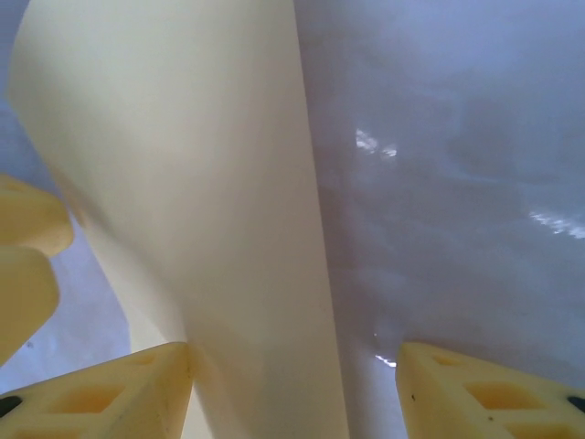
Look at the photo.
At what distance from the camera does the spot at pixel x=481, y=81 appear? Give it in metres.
0.075 m
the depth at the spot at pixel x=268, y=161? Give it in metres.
0.094 m
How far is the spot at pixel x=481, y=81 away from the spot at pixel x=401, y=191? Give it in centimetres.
2.8 cm
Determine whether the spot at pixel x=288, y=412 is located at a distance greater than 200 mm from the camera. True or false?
false
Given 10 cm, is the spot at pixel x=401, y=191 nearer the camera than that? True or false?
true
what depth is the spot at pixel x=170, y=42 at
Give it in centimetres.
9.6 cm
